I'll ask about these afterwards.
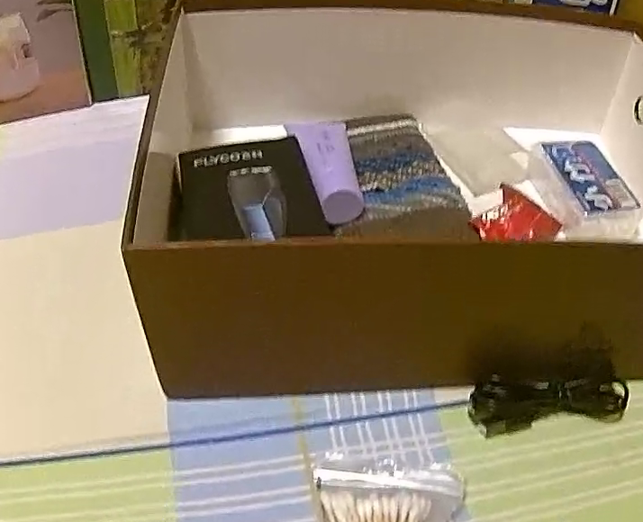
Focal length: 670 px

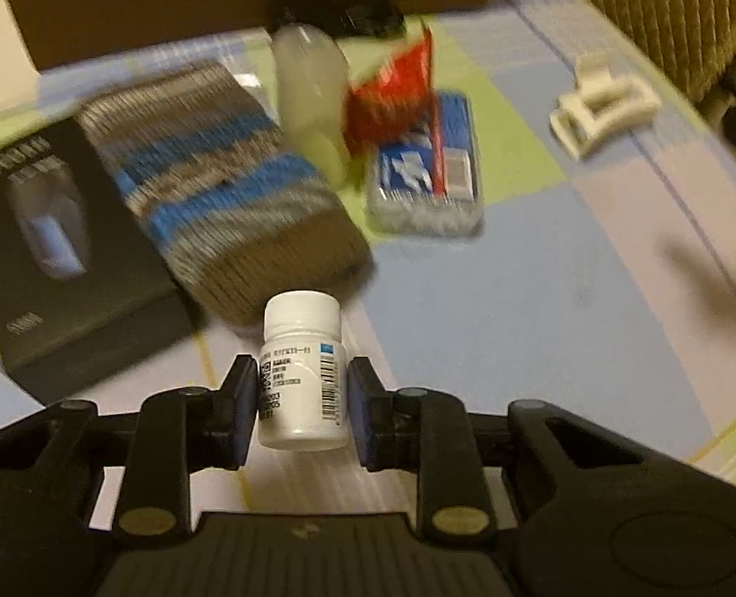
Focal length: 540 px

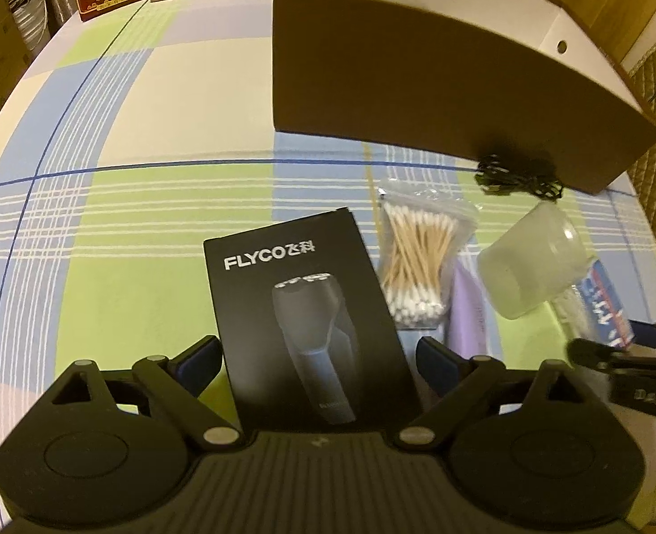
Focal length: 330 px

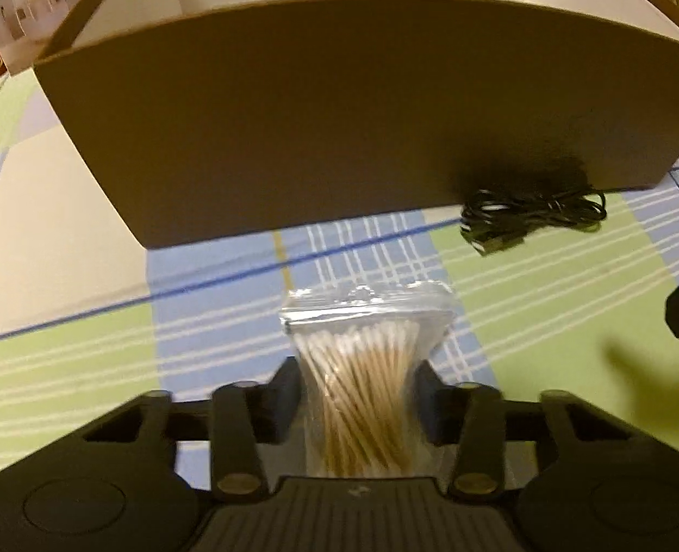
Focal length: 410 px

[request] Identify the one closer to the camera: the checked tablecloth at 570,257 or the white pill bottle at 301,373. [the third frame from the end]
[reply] Checking the checked tablecloth at 570,257 against the white pill bottle at 301,373, the one with less depth is the white pill bottle.
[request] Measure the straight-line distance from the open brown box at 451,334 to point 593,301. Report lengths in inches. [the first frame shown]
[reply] Between the open brown box at 451,334 and point 593,301, the distance is 2.9 in.
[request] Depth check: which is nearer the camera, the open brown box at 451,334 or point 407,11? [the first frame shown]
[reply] The nearer to the camera, of the open brown box at 451,334 and point 407,11, is the open brown box at 451,334.
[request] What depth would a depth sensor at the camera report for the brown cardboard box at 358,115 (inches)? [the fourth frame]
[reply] The brown cardboard box at 358,115 appears at a camera distance of 5.6 in.
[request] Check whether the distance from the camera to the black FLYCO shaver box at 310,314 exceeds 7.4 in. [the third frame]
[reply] No.
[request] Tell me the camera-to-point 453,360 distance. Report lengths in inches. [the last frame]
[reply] The range from the camera to point 453,360 is 6.8 in.
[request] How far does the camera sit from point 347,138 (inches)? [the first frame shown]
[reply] Point 347,138 is at a depth of 18.8 in.
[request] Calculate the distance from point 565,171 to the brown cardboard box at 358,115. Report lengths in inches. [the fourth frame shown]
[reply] distance from point 565,171 to the brown cardboard box at 358,115 is roughly 5.1 in
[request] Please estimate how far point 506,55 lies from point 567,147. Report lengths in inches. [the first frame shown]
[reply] A string stretched from point 506,55 to point 567,147 would measure 3.3 in.
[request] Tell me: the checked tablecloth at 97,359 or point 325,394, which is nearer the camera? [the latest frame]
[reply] Of the two, the checked tablecloth at 97,359 and point 325,394, the one nearest the camera is point 325,394.
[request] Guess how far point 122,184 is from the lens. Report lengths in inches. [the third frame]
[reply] From where the picture was taken, point 122,184 is about 8.2 in away.
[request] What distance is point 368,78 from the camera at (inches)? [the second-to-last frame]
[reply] Point 368,78 appears at a camera distance of 7.4 in.
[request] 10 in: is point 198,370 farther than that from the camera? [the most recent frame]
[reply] No.
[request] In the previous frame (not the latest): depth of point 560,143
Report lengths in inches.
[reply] The estimated depth of point 560,143 from the camera is 8.4 in.
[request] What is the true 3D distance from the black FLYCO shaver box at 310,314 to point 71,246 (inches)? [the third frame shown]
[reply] The actual distance between the black FLYCO shaver box at 310,314 and point 71,246 is close to 7.2 in.
